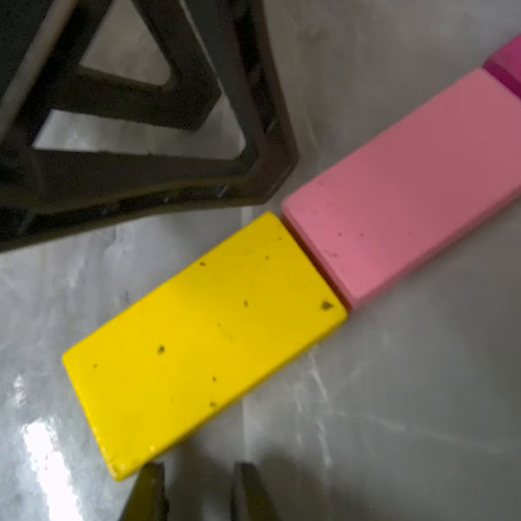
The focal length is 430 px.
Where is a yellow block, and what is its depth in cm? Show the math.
Position in the image: (205, 338)
Opposite edges: (88, 421), (312, 263)
Span in the image = sqrt((312 - 88)**2 + (421 - 263)**2) = 274 px
True span ~ 6.0 cm
Distance = focal length * true span / span in the image = 430 * 6.0 / 274 = 9.4 cm
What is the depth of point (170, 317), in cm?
10.1
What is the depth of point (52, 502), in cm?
10.6
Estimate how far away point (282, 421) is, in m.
0.103
